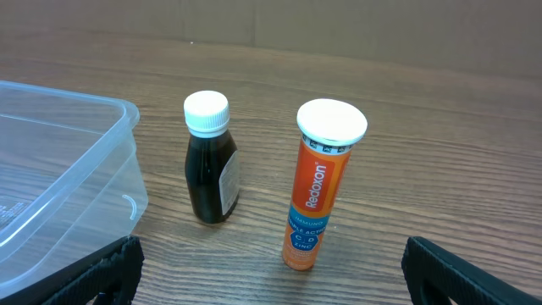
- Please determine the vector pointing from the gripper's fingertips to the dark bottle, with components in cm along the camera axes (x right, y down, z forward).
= (-4.1, -2.5, 10.5)
